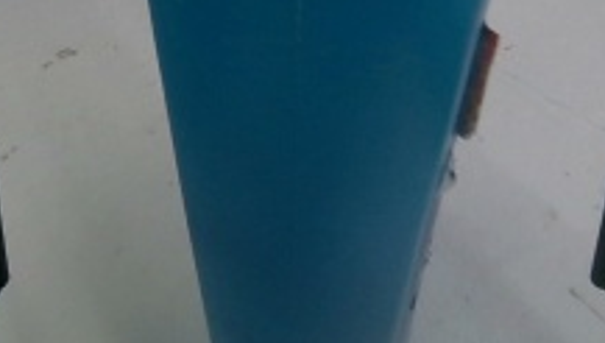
<question>point (x=361, y=124) vs point (x=79, y=338), which is further away</question>
<answer>Point (x=79, y=338).</answer>
<question>point (x=380, y=68) vs point (x=572, y=274), which is further away</question>
<answer>Point (x=572, y=274).</answer>
<question>point (x=271, y=107) vs point (x=450, y=216), which is further away</question>
<answer>Point (x=450, y=216).</answer>
